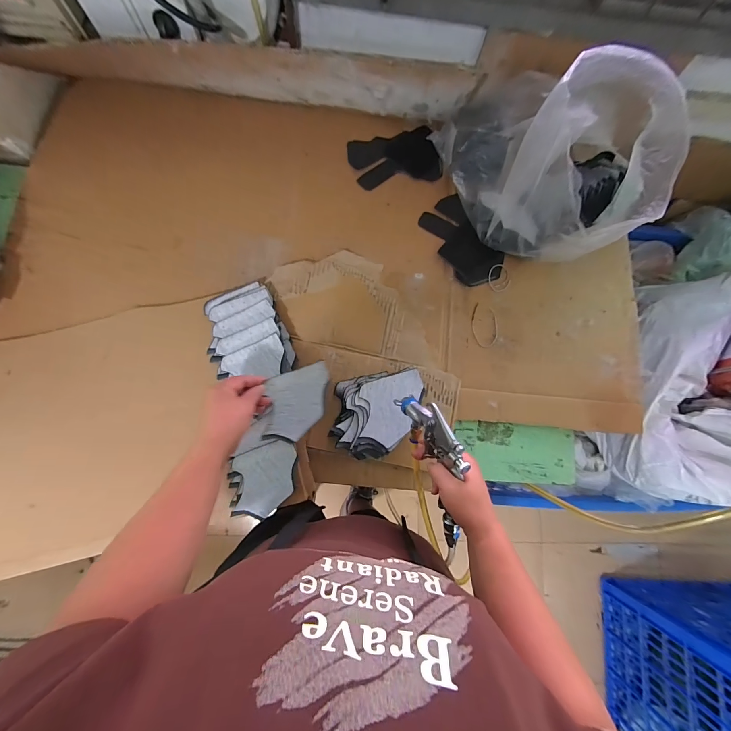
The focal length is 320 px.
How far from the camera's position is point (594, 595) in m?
1.259

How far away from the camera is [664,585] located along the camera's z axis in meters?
1.167

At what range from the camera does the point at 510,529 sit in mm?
1317

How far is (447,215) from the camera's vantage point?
24.81 inches

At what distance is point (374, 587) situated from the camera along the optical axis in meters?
0.245

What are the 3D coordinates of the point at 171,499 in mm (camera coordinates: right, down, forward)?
(-213, 147, 350)

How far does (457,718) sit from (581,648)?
1615 mm

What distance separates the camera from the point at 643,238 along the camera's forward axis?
0.913 m

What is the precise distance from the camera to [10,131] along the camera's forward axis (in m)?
0.573

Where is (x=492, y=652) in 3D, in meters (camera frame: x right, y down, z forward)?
(0.087, 0.197, 0.218)

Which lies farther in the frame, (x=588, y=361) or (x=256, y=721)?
(x=588, y=361)

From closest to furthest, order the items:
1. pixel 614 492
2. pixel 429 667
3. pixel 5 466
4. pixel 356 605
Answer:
pixel 429 667, pixel 356 605, pixel 5 466, pixel 614 492

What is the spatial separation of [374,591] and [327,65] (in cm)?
73.4

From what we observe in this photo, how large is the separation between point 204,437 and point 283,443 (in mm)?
151

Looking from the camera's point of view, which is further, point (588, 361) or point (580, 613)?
point (580, 613)

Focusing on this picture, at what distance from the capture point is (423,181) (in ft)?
2.111

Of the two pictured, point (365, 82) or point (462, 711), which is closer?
point (462, 711)

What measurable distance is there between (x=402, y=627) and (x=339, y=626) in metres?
0.045

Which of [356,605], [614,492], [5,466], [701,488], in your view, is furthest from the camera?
[614,492]

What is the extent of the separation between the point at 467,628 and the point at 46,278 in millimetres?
800

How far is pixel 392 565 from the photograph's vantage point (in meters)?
0.272

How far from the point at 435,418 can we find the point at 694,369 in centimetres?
63.0

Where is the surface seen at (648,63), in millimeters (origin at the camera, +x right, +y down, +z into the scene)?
(405, -433, 457)
